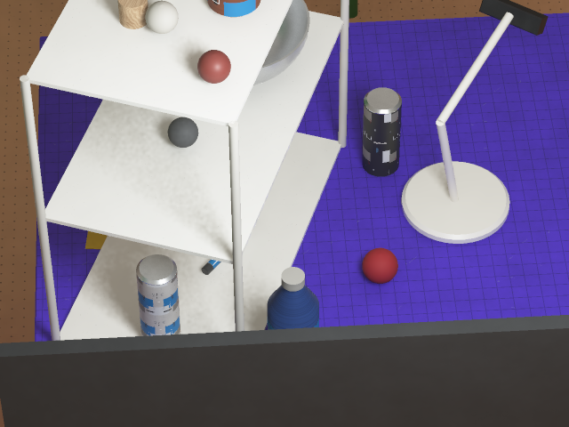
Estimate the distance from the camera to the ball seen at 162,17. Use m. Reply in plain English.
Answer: The ball seen at 162,17 sits about 2.73 metres away.
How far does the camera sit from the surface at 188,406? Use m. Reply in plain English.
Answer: The surface at 188,406 sits about 2.67 metres away.
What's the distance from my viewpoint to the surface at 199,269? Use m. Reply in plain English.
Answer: Somewhere near 3.15 metres.
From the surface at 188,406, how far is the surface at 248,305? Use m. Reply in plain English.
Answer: They're about 0.45 metres apart.
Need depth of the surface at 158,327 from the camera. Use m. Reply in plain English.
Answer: The surface at 158,327 sits about 3.02 metres away.
